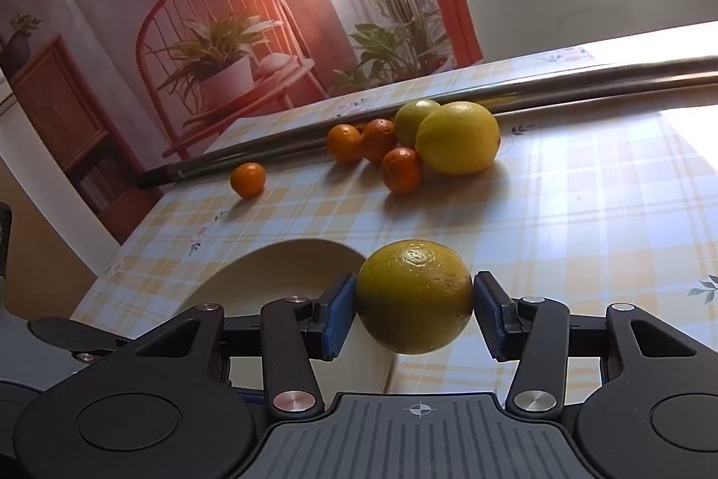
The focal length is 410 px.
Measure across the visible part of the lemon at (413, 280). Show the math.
Real span ~ 4.0 cm
Edge pixels: (413, 239), (413, 353)
Span in pixels = 353 - 239 = 114 px
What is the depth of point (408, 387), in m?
0.19
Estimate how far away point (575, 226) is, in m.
0.23
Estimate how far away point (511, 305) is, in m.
0.11
